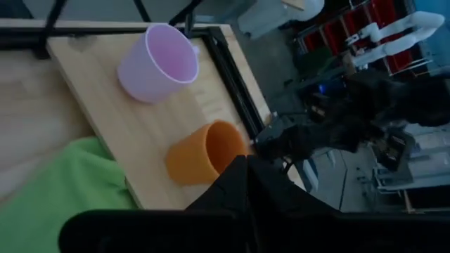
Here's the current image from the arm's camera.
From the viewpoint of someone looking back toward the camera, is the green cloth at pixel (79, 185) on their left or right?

Right.

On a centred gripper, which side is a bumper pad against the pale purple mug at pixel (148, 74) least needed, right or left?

Right.

